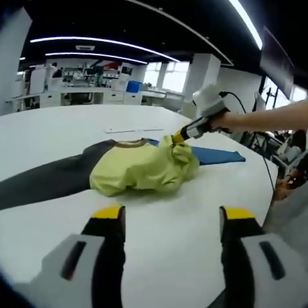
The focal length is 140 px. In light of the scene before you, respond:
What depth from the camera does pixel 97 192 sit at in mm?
253

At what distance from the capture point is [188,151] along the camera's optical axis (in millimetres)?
338

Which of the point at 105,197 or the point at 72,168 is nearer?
the point at 105,197

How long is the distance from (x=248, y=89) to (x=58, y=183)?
216.68 inches

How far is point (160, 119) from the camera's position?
856mm

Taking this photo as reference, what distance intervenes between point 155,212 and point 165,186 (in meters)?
0.058

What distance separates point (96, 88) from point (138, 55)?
476.0cm

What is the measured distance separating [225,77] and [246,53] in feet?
5.386

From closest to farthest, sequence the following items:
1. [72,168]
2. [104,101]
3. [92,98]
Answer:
[72,168] → [104,101] → [92,98]

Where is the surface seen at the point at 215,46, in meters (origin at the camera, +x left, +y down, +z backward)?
(-1.756, -3.290, -2.813)

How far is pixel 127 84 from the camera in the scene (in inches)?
94.97

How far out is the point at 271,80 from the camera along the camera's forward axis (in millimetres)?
550

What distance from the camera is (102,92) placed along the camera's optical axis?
210.3cm

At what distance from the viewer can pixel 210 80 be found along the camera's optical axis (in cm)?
396.3

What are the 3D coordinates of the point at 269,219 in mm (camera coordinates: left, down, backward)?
(-289, 176, -219)

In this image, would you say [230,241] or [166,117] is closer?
[230,241]

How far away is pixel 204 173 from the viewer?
38.3 cm
